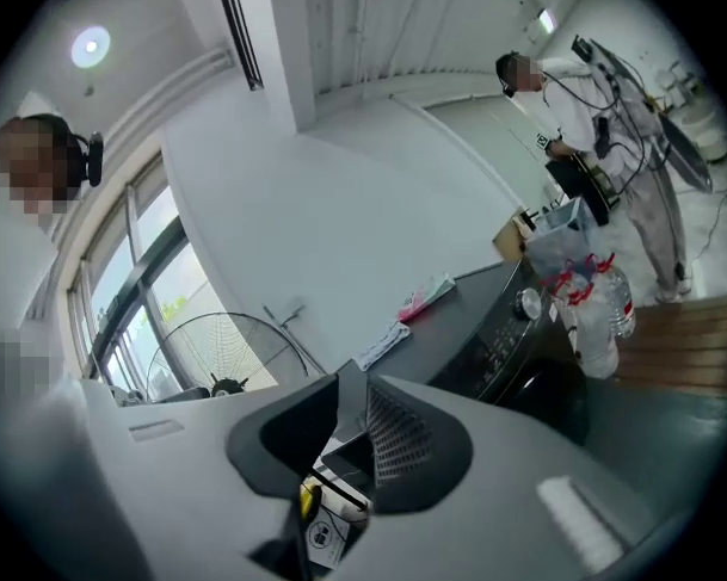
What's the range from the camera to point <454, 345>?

28.7 centimeters

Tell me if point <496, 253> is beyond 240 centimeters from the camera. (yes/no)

No

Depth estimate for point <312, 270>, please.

101.0 centimeters

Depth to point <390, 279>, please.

105.4 centimeters

